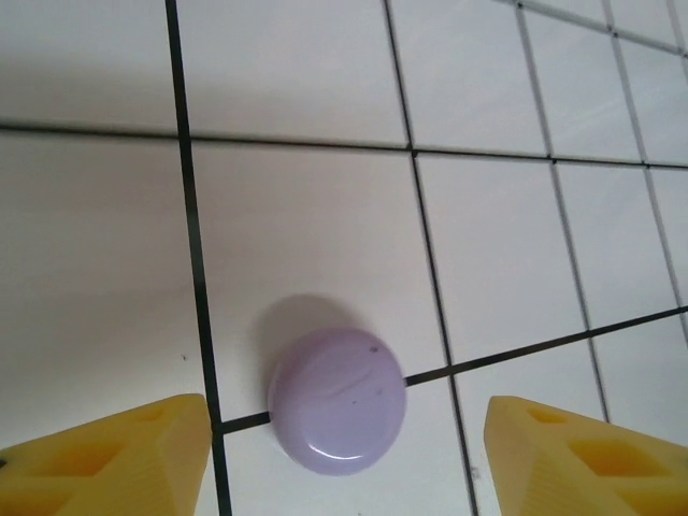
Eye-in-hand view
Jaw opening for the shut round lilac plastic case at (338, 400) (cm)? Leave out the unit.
4.8
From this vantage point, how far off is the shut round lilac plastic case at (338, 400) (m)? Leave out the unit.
0.137
